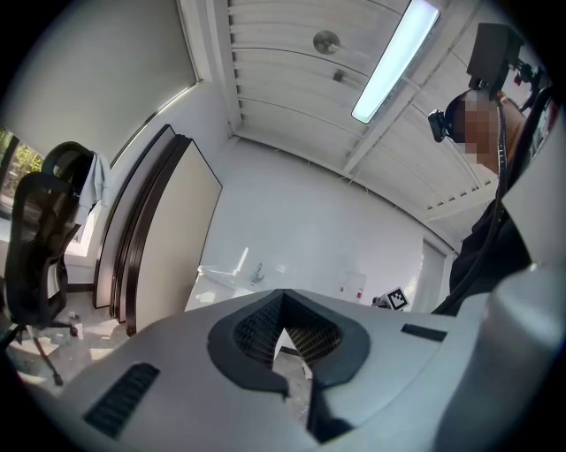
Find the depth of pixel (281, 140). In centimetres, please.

200.4 centimetres

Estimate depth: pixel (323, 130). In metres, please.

1.629 metres

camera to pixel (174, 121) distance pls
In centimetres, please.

98.3 centimetres

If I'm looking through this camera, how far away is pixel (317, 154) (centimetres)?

197.6 centimetres

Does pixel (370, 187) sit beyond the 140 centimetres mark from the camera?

yes

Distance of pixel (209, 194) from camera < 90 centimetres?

no

